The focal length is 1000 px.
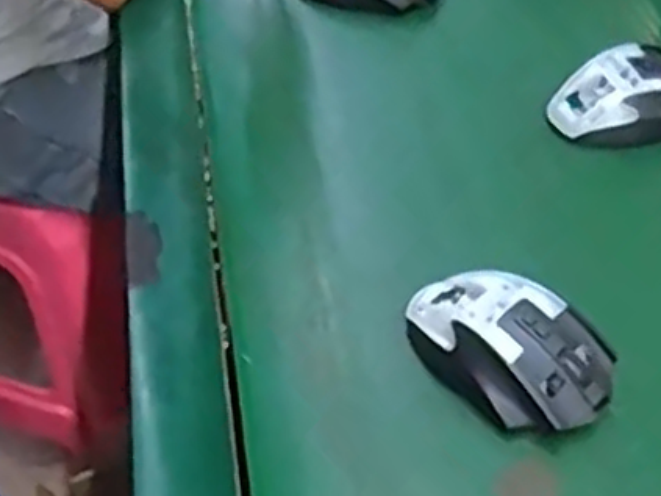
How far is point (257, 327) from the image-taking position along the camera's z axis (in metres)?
0.564

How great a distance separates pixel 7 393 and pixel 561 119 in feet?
2.941

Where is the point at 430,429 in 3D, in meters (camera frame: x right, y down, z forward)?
(0.051, 0.093, 0.509)

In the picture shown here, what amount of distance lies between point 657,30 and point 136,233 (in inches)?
17.89

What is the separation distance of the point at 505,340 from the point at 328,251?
5.63 inches

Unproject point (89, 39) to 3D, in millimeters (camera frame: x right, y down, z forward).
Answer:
(-230, -199, 959)

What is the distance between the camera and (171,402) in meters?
0.505

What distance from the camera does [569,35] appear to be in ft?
2.550

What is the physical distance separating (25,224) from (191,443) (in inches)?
25.05

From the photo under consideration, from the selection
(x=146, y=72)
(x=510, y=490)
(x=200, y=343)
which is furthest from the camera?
(x=146, y=72)

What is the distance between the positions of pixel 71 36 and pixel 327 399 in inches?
22.26

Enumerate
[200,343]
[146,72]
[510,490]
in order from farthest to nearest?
1. [146,72]
2. [200,343]
3. [510,490]

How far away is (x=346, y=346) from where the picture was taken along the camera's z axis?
551 millimetres

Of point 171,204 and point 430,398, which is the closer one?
point 430,398

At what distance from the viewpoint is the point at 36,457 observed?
1287 mm

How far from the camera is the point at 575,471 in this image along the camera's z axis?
0.491 meters

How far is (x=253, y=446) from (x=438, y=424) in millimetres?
95

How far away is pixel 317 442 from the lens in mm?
506

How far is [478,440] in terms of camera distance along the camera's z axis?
50.5 centimetres

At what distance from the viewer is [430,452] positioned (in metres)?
0.499

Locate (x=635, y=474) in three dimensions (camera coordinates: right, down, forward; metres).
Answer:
(0.151, 0.112, 0.490)

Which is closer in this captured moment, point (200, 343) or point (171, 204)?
point (200, 343)
